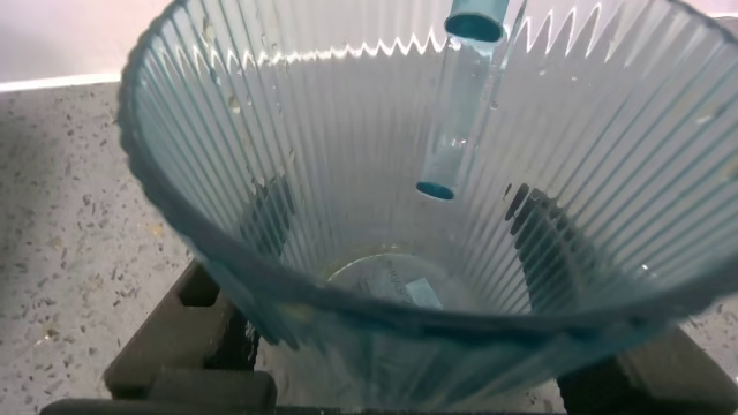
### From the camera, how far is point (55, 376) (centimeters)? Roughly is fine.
It's roughly 12 cm from the lens.

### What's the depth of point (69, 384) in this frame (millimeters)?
Roughly 123 mm.

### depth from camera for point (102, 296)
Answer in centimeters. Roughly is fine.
It's roughly 14 cm from the lens.

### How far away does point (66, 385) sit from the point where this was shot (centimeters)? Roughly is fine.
Somewhere near 12 cm.

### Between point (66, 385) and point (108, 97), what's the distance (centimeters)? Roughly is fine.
I get 15 cm.

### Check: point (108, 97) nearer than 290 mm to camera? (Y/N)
Y.

